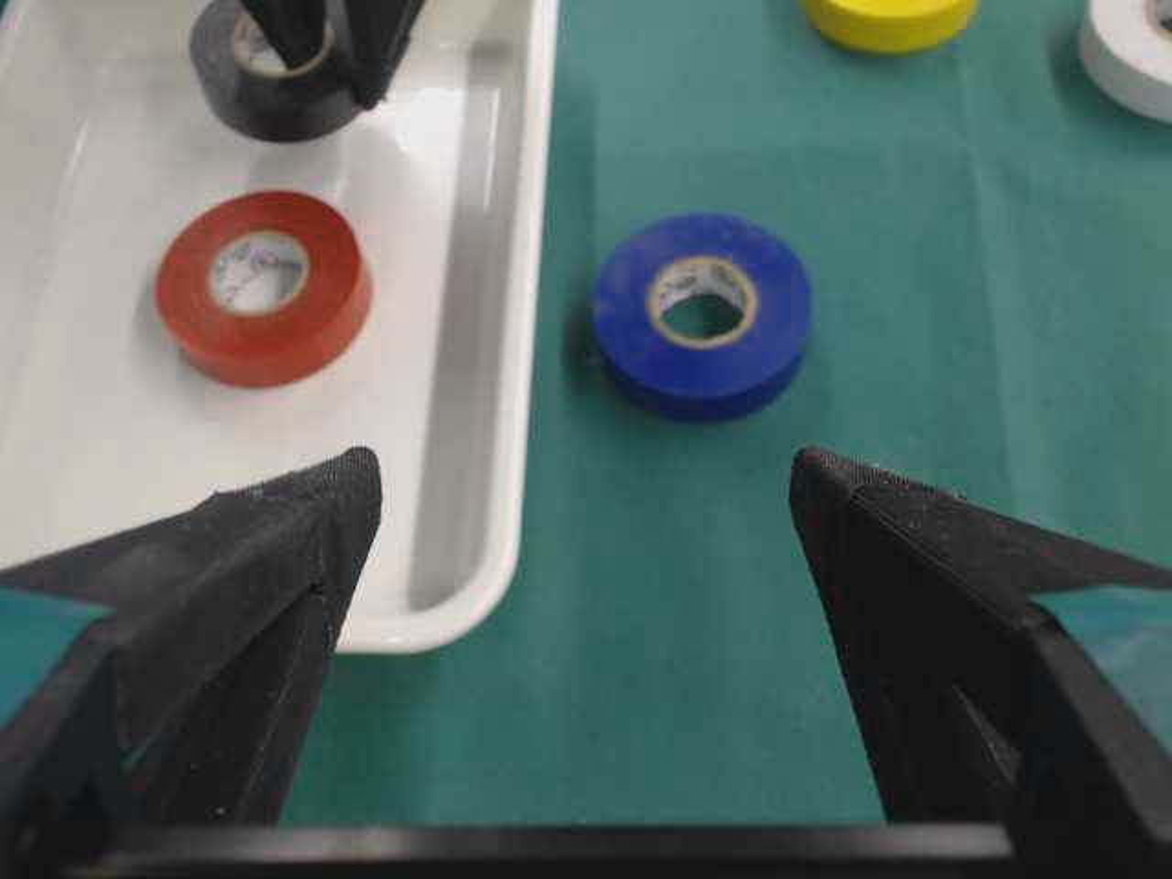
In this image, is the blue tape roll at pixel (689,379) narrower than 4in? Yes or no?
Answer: Yes.
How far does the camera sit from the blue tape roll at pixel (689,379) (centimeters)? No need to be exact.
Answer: About 39cm.
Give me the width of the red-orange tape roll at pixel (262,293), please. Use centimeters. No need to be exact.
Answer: About 7cm.
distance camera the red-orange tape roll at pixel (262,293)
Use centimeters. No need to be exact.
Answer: About 43cm.
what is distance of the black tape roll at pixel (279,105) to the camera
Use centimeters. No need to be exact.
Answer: About 42cm.
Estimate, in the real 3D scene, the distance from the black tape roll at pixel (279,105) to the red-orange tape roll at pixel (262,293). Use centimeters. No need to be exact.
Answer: About 7cm.
